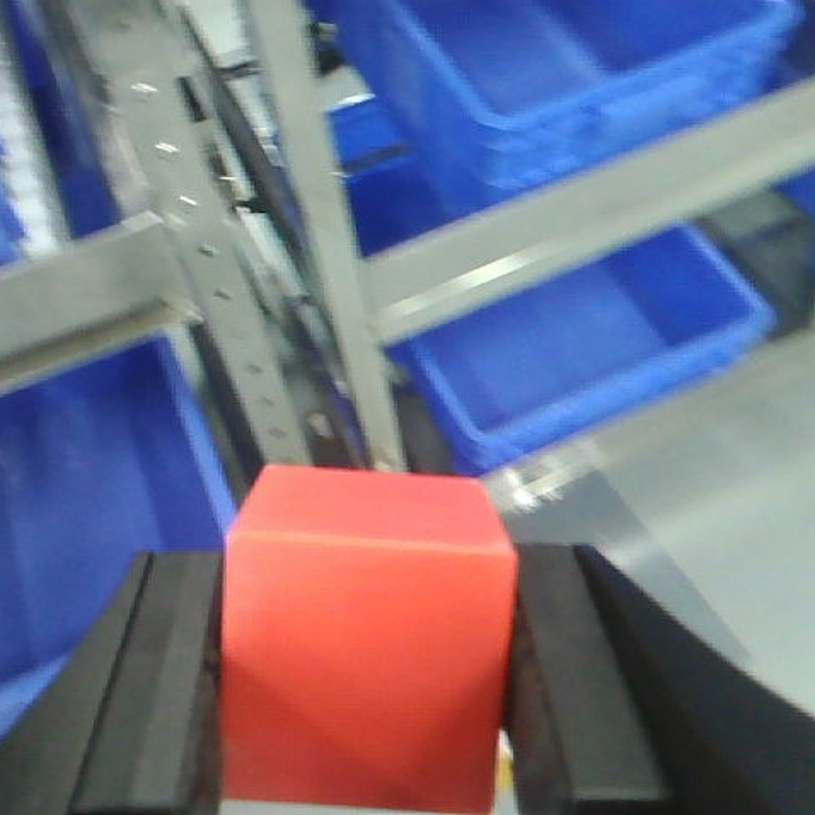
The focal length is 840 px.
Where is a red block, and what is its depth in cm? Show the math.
Pixel: (367, 636)
Opposite edges: (222, 629), (508, 648)
Apparent size = sqrt((508 - 222)**2 + (648 - 629)**2) = 287 px
Actual size ~ 3.3 cm
Depth = focal length * actual size / apparent size = 840 * 3.3 / 287 = 9.7 cm
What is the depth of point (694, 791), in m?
0.07
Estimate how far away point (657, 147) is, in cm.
80.4
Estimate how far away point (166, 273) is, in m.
0.61
